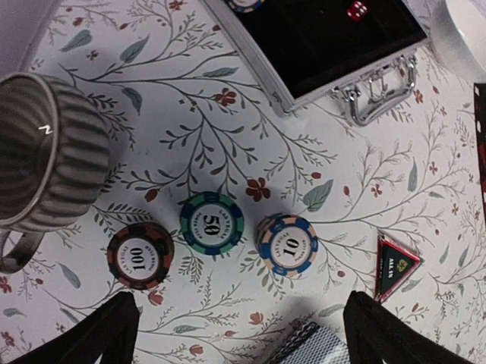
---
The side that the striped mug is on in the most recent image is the left.
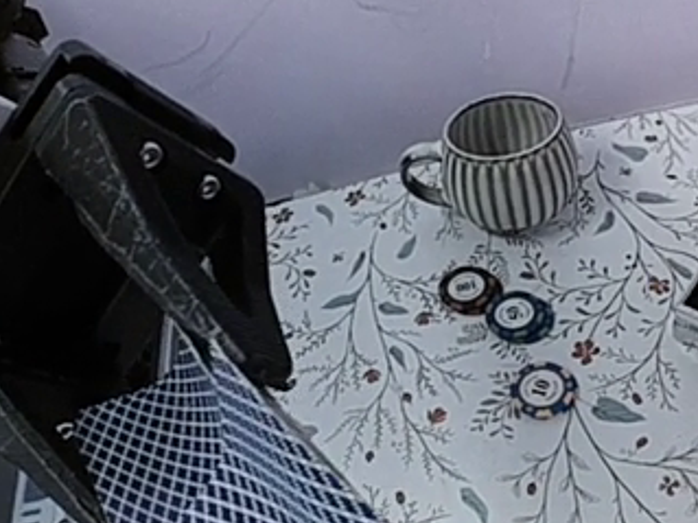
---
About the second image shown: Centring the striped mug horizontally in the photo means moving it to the left.
